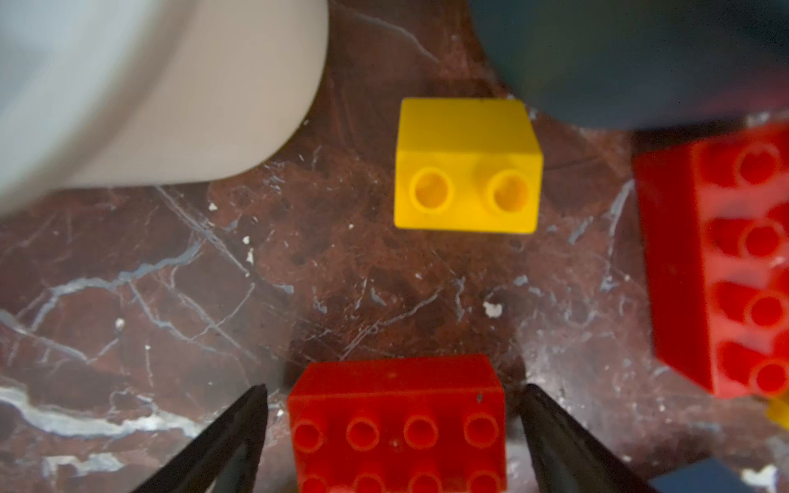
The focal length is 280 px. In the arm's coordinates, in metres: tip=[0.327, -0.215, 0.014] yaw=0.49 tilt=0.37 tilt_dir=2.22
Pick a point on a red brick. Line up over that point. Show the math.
Red brick: pixel (397, 422)
Spot straight below the gripper: (390, 405)
Error right in the image ≈ 0.003 m
Error up in the image ≈ 0.005 m (measured in the arm's xy plane; from this camera angle, the point appears below the landing spot)
Image right, in the arm's axes = (cos(yaw), sin(yaw)) = (cos(0.49), sin(0.49)) = (0.882, 0.471)
Image up, in the arm's axes = (-sin(yaw), cos(yaw)) = (-0.471, 0.882)
Move = error right × image right + error up × image up = 0.003 × (0.882, 0.471) + 0.005 × (-0.471, 0.882) = (0.000, 0.006) m
Target = tip + move = (0.327, -0.215) + (0.000, 0.006) = (0.327, -0.209) m
Distance to move = √(0.000² + 0.006²) = 0.006 m
Lined up already (within 0.02 m)? 0.006 < 0.02, so yes
